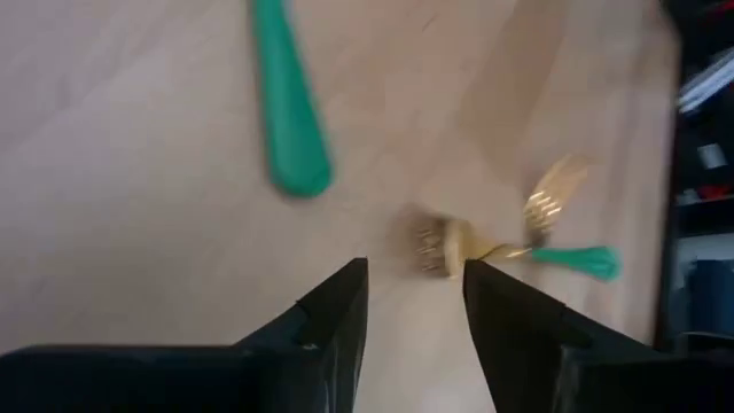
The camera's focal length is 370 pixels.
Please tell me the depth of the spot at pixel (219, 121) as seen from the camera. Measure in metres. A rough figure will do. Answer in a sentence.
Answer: The estimated depth of the spot at pixel (219, 121) from the camera is 0.11 metres.
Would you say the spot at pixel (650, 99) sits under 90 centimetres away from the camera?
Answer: yep
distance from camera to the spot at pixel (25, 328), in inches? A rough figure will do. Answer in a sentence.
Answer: In camera coordinates, the spot at pixel (25, 328) has a depth of 3 inches.
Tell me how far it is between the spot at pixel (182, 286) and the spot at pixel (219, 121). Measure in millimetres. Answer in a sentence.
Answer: Going straight from the spot at pixel (182, 286) to the spot at pixel (219, 121) covers 49 millimetres.
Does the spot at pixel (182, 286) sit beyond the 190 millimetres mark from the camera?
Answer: nope
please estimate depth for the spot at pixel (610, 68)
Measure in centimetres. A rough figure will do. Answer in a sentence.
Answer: Looking through the camera, the spot at pixel (610, 68) is about 31 centimetres away.
